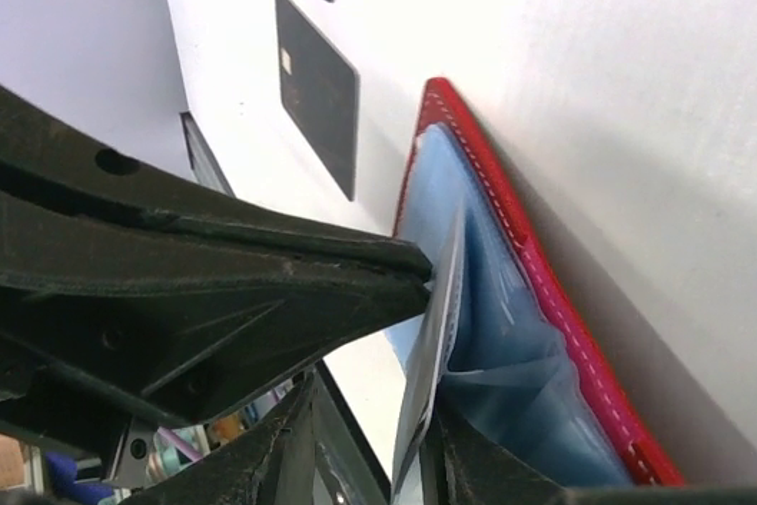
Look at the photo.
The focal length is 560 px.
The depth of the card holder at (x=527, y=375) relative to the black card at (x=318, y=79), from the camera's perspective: closer.
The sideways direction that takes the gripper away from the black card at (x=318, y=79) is right.
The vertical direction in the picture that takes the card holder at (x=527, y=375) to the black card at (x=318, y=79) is up.
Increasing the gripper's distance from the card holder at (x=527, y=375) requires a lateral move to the left.
